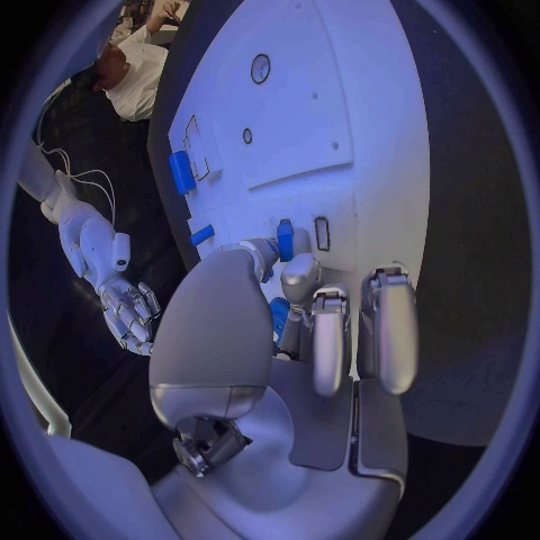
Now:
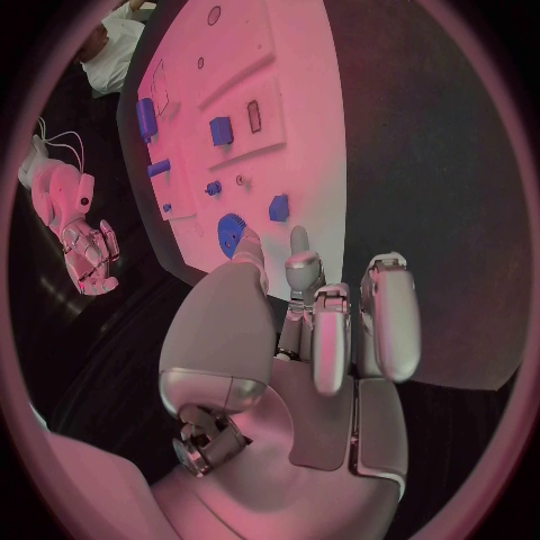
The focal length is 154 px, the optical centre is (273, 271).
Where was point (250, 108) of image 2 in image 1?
[318, 223]
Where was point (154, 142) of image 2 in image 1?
[192, 196]
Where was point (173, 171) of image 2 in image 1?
[217, 237]
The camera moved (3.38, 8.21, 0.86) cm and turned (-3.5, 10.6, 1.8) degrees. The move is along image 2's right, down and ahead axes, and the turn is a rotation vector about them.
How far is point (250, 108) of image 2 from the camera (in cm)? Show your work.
Match in image 1: (318, 223)
Lens distortion: too large to triangulate
Depth ≈ 11.1 cm
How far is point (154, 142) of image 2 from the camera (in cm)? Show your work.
Match in image 1: (192, 196)
Lens distortion: too large to triangulate
Depth ≈ 21.2 cm
